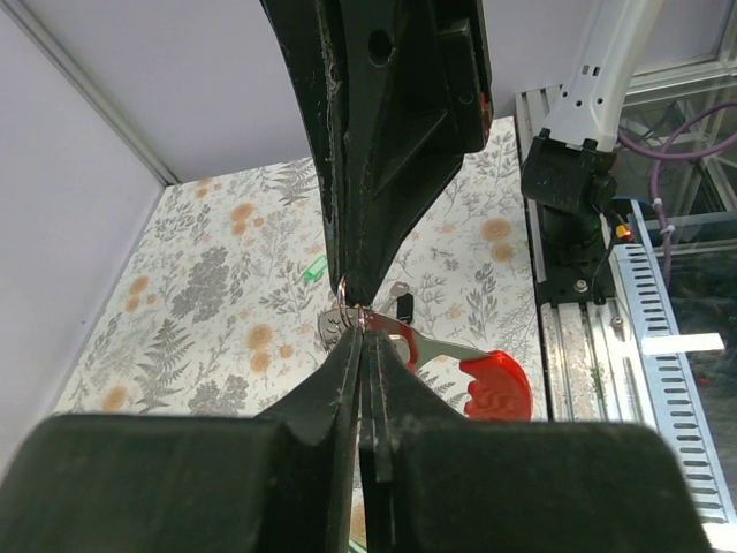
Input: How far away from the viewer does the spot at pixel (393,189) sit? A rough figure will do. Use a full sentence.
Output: Measured from the camera, the spot at pixel (393,189) is 16 centimetres away.
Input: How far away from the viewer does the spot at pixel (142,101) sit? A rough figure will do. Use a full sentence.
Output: Measured from the camera, the spot at pixel (142,101) is 83 centimetres away.
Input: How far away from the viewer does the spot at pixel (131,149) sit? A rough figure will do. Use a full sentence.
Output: Measured from the camera, the spot at pixel (131,149) is 90 centimetres away.
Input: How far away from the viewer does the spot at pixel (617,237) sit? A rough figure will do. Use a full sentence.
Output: Measured from the camera, the spot at pixel (617,237) is 54 centimetres away.
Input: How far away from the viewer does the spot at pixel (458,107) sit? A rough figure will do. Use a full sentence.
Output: Measured from the camera, the spot at pixel (458,107) is 17 centimetres away.
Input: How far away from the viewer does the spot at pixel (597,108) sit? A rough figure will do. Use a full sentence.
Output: Measured from the camera, the spot at pixel (597,108) is 42 centimetres away.
